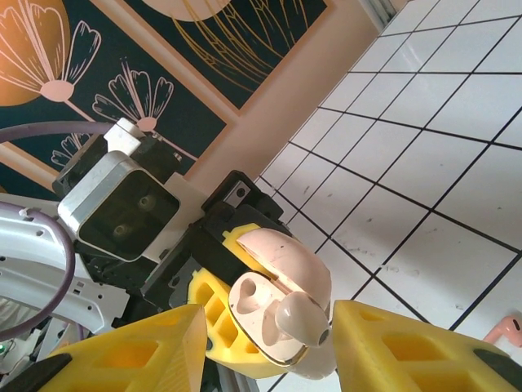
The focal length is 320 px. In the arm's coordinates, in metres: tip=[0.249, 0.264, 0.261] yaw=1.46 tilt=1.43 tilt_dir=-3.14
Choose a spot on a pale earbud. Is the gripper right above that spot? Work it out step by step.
Pale earbud: at (302, 318)
Spot straight below the gripper: (308, 344)
Error right in the image ≈ 0.001 m
Error up in the image ≈ 0.007 m
Image right, in the arm's axes = (cos(yaw), sin(yaw)) = (cos(1.46), sin(1.46)) = (0.111, 0.994)
Image up, in the arm's axes = (-sin(yaw), cos(yaw)) = (-0.994, 0.111)
Move = error right * image right + error up * image up = 0.001 * (0.111, 0.994) + 0.007 * (-0.994, 0.111) = (-0.007, 0.002) m
Goal = tip + move = (0.249, 0.264) + (-0.007, 0.002) = (0.242, 0.266) m
Distance to move = sqrt((-0.007)^2 + 0.002^2) = 0.007 m
Lined up (within 0.02 m)? 0.007 < 0.02, so yes
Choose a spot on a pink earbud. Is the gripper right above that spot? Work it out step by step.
Pink earbud: at (506, 330)
Spot straight below the gripper: (308, 344)
Error right in the image ≈ 0.043 m
Error up in the image ≈ 0.083 m
Image right, in the arm's axes = (cos(yaw), sin(yaw)) = (cos(1.46), sin(1.46)) = (0.111, 0.994)
Image up, in the arm's axes = (-sin(yaw), cos(yaw)) = (-0.994, 0.111)
Move = error right * image right + error up * image up = 0.043 * (0.111, 0.994) + 0.083 * (-0.994, 0.111) = (-0.078, 0.052) m
Goal = tip + move = (0.249, 0.264) + (-0.078, 0.052) = (0.171, 0.316) m
Distance to move = sqrt((-0.078)^2 + 0.052^2) = 0.094 m
Lined up (within 0.02 m)? 0.094 >= 0.02, so no
